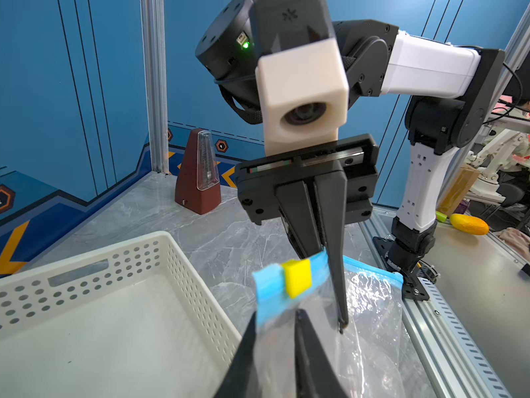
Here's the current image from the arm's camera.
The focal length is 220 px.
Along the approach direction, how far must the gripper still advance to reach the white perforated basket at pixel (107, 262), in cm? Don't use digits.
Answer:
Twenty-one centimetres
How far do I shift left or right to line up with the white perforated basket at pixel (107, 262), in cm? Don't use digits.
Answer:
Left by twenty-eight centimetres
